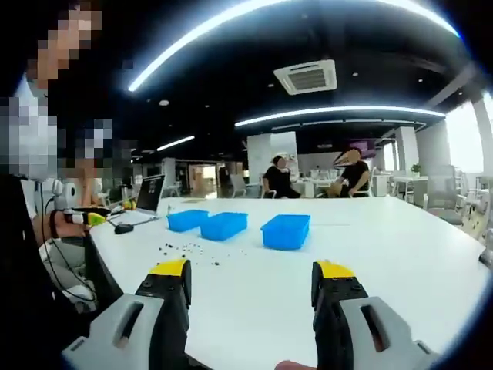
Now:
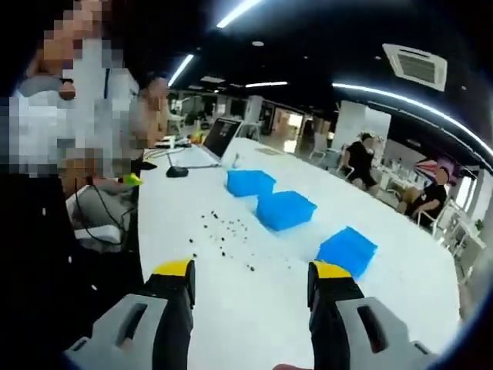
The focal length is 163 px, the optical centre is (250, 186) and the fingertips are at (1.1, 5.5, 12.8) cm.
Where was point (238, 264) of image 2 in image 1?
[203, 266]
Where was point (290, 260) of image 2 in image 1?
[245, 250]
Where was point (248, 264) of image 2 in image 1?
[212, 262]
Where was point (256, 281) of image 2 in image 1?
[224, 270]
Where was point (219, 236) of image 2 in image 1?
[179, 255]
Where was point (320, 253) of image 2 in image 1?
[264, 234]
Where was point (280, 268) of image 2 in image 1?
[239, 258]
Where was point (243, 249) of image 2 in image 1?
[202, 257]
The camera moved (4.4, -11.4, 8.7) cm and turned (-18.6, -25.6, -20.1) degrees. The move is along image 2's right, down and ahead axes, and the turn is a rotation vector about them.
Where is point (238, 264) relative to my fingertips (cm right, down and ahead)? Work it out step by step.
Match in image 1: (203, 266)
Lens distortion: large, but it has little effect on this depth
Without the rotation = (203, 266) rotated by (18.6, 25.6, 20.1) degrees = (264, 200)
Parallax in y = 200 − 264 = -64 px
Pixels from centre = 200 − 186 = 14 px
Depth = (focal length × move down − pixels from centre × move ahead) / parallax = (163 × (-11.4) − 14 × 8.7) / (-64) = (-1858.2 − 121.8) / (-64) = -1980 / (-64) = 30.9 cm
Right of the camera ≈ -2.5 cm
Down from the camera ≈ 16.1 cm
From the fingertips = (right, down, depth) − fingertips = (-2.5, 16.1, 30.9) − (1.1, 5.5, 12.8) = (-3.6, 10.6, 18.1) cm
Between the fingers? no
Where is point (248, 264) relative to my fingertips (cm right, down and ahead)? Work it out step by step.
Match in image 1: (212, 262)
Lens distortion: small
Without the rotation = (212, 262) rotated by (18.6, 25.6, 20.1) degrees = (273, 200)
Parallax in y = 200 − 264 = -64 px
Pixels from centre = 200 − 186 = 14 px
Depth = (focal length × move down − pixels from centre × move ahead) / parallax = (163 × (-11.4) − 14 × 8.7) / (-64) = (-1858.2 − 121.8) / (-64) = -1980 / (-64) = 30.9 cm
Right of the camera ≈ -0.4 cm
Down from the camera ≈ 16.3 cm
From the fingertips = (right, down, depth) − fingertips = (-0.4, 16.3, 30.9) − (1.1, 5.5, 12.8) = (-1.5, 10.8, 18.1) cm
Between the fingers? no
